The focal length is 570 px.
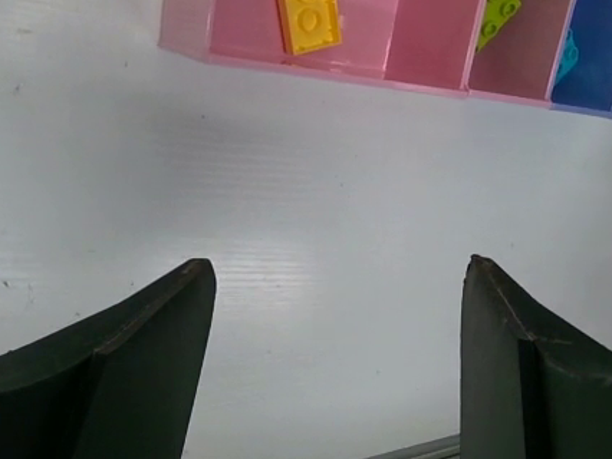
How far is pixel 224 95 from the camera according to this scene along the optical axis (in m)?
0.32

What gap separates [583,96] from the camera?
396 mm

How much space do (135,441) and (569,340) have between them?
0.07 metres

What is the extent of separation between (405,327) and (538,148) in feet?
0.61

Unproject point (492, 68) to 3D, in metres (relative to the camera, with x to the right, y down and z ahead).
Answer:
(0.127, -0.111, 0.376)

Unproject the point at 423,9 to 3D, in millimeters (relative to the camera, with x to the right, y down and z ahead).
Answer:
(70, -131, 327)

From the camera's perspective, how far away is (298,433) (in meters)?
0.43

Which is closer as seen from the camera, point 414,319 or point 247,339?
point 247,339

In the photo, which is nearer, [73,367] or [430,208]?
[73,367]

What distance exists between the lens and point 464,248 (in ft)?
1.50

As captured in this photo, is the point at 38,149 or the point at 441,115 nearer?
the point at 38,149

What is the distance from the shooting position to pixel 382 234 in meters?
0.41

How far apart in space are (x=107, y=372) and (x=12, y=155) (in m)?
0.23

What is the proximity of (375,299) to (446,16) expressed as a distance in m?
0.21

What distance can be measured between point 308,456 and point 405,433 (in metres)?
0.10

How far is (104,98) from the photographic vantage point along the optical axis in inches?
11.23

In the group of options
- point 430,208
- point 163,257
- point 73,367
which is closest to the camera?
point 73,367

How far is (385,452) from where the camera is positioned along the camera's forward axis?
0.50m

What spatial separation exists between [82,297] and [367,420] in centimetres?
26.2

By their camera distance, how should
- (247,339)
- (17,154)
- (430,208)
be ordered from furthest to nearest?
1. (430,208)
2. (247,339)
3. (17,154)

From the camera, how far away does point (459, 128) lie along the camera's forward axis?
1.346ft

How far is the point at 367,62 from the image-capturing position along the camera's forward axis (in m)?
0.35

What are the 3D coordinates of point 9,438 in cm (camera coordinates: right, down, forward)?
(-3.2, 2.3, 6.3)
